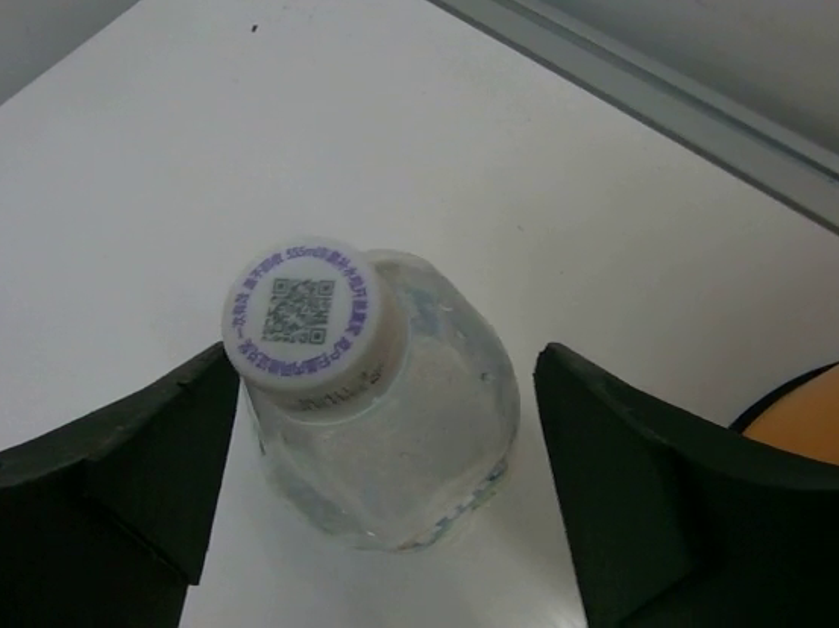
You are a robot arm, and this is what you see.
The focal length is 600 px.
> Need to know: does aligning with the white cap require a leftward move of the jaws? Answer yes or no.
Yes
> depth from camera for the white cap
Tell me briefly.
Around 4.0 inches.
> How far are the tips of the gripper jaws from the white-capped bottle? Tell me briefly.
Around 1.5 inches to the white-capped bottle.
